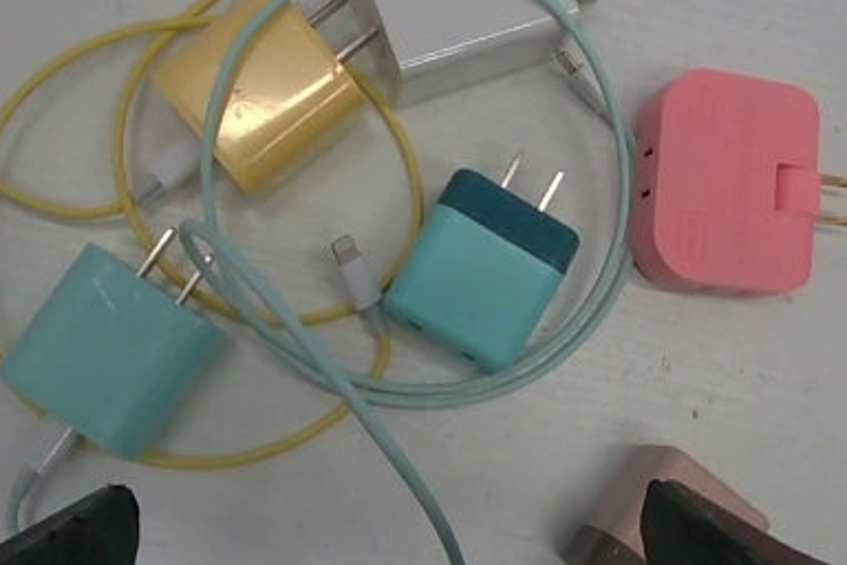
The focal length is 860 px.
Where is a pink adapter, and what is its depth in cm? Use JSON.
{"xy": [728, 184], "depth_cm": 25.5}
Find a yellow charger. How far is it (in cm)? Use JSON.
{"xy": [267, 93], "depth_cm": 22.4}
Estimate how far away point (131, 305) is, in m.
0.219
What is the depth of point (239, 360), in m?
0.249
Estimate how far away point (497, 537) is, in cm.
25.7
